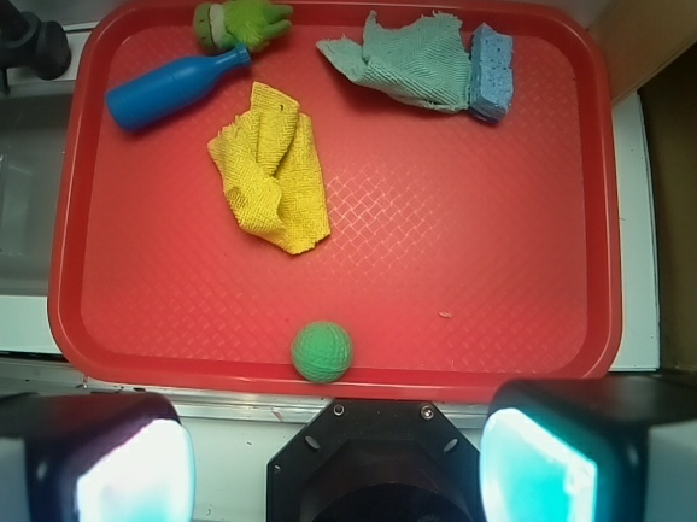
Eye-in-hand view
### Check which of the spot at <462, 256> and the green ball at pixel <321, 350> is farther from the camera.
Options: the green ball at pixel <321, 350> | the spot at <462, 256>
the spot at <462, 256>

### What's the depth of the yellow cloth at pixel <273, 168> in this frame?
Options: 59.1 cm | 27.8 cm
27.8 cm

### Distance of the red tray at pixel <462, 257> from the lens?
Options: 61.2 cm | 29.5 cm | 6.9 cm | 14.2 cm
29.5 cm

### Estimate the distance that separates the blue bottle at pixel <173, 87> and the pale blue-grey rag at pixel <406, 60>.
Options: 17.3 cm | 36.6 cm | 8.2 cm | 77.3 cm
17.3 cm

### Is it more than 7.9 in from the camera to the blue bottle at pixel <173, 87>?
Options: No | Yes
Yes

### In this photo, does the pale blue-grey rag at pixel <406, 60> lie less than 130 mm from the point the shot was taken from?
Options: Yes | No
No

